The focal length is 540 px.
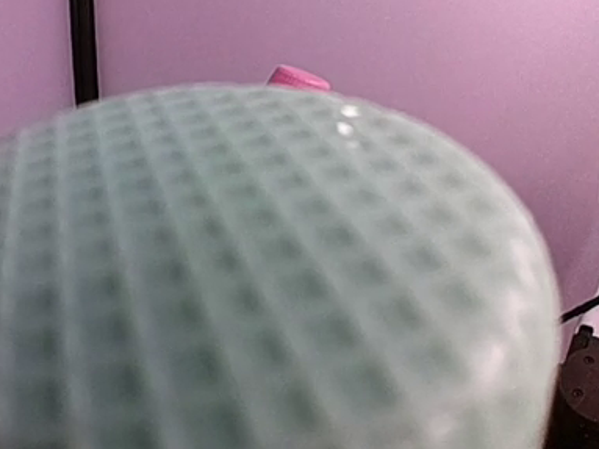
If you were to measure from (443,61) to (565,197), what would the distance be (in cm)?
25.7

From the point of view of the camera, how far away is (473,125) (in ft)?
2.354

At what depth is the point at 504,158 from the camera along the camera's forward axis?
720 millimetres

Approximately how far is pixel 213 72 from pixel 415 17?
0.307 meters

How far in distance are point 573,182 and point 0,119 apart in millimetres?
801

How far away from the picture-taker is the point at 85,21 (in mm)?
784

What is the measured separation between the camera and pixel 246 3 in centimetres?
74.0

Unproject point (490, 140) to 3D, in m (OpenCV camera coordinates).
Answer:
(0.267, -0.120, 0.717)

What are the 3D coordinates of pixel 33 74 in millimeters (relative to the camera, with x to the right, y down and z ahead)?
(-383, -230, 703)

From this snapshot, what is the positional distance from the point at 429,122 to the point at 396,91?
62 millimetres

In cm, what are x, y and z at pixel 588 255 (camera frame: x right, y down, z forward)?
(43.5, 3.7, 72.7)

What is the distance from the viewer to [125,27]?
0.793 m

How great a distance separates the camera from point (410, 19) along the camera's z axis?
69.5 centimetres

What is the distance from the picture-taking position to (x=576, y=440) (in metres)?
0.262

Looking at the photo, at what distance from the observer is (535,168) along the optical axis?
71.1 centimetres

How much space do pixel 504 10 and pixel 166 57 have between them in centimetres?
50.2

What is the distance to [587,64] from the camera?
651 mm

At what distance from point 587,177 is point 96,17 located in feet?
2.596
